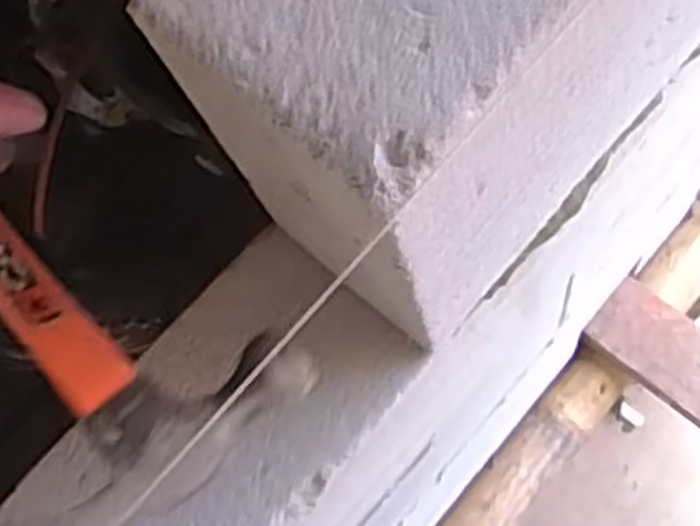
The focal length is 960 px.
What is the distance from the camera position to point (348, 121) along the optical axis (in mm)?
254

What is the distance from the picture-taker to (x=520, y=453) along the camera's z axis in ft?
3.77

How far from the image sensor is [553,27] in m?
0.25

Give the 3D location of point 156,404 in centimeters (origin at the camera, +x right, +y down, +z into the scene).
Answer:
(-6.5, 4.8, 35.1)

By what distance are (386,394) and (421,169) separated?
0.20 m

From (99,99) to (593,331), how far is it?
1.45 metres

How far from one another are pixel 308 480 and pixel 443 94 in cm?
23.5

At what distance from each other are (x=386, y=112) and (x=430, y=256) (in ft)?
0.23

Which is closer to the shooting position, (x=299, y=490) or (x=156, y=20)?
(x=156, y=20)

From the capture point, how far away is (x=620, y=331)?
1.12 metres

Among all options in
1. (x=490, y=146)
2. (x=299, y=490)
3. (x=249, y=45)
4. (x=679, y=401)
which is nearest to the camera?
(x=249, y=45)

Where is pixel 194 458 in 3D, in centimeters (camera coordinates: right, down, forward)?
(-5.1, 6.6, 34.4)

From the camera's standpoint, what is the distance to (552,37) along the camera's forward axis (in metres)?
0.26

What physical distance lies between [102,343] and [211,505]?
11.0 cm

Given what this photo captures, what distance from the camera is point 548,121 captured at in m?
0.33

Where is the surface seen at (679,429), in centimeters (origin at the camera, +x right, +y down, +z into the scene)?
(73.1, 37.3, 208.4)

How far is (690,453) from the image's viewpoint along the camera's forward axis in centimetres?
205.2

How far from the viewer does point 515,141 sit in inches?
12.23

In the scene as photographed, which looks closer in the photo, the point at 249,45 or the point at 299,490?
the point at 249,45

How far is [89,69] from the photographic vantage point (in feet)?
7.22

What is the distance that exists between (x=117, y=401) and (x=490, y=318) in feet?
0.61

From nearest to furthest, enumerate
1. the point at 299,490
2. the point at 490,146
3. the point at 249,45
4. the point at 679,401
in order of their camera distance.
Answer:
1. the point at 249,45
2. the point at 490,146
3. the point at 299,490
4. the point at 679,401
